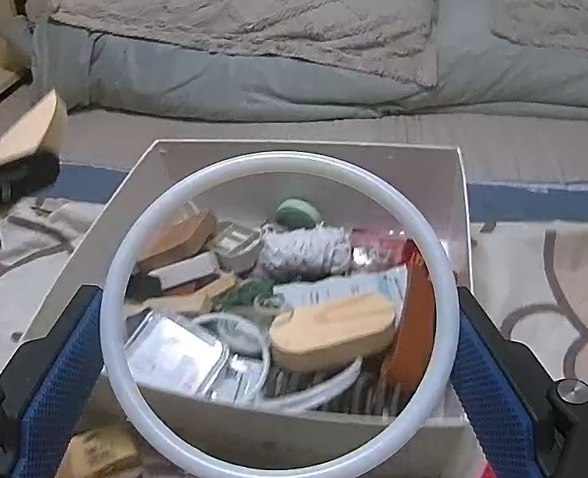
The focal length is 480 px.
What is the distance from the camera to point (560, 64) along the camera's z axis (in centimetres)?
65.2

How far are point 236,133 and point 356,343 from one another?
487mm

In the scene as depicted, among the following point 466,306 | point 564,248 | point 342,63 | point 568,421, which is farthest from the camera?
point 342,63

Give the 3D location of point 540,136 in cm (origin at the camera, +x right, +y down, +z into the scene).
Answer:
(37.2, -14.1, 64.8)

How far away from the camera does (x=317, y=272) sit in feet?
1.396

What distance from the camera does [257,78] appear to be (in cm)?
73.6

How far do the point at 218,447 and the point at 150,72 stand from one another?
0.622 meters

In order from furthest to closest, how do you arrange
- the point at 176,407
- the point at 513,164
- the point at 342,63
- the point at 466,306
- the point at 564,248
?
the point at 342,63 → the point at 513,164 → the point at 564,248 → the point at 176,407 → the point at 466,306

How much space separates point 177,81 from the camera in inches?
29.34

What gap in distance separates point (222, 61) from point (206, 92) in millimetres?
57

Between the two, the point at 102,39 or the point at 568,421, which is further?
the point at 102,39

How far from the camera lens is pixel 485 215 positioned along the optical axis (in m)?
0.507

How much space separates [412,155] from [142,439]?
1.099ft

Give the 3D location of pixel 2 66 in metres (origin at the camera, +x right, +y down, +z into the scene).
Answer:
(-0.691, -0.384, 0.939)

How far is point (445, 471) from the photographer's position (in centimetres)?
31.3

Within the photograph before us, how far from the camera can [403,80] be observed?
2.292 feet

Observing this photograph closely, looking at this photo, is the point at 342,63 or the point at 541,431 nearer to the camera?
the point at 541,431

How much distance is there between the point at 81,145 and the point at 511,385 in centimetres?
77.2

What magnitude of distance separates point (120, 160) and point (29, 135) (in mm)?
505

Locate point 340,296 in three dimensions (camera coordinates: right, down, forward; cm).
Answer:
(3.7, 4.6, 38.4)

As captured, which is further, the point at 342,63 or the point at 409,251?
the point at 342,63

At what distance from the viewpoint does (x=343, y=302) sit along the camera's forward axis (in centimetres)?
34.9

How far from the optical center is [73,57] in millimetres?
736
